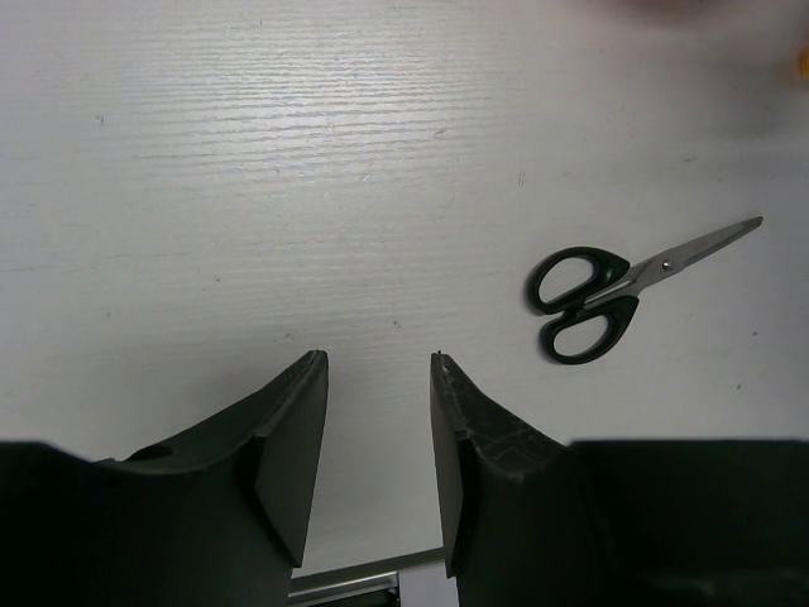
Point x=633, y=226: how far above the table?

Relative to the table, the height of point x=633, y=226 is 0 mm.

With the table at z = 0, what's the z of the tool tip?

The tool tip's height over the table is 100 mm.

